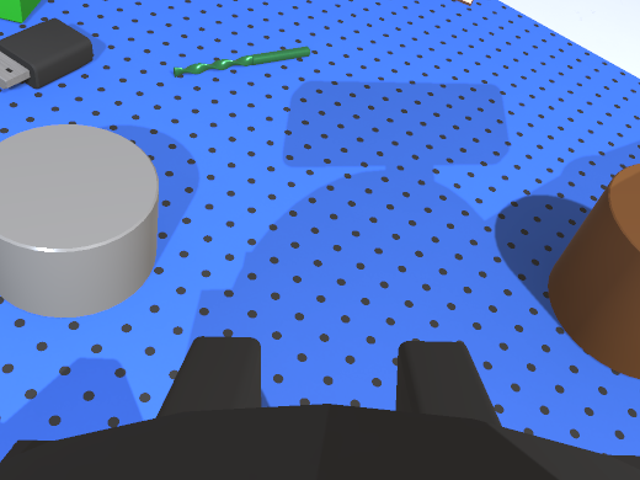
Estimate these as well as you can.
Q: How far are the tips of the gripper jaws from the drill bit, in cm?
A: 17.3
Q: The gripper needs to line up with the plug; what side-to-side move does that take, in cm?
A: left by 9.5
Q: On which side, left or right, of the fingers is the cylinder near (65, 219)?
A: left
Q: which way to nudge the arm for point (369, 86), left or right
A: right
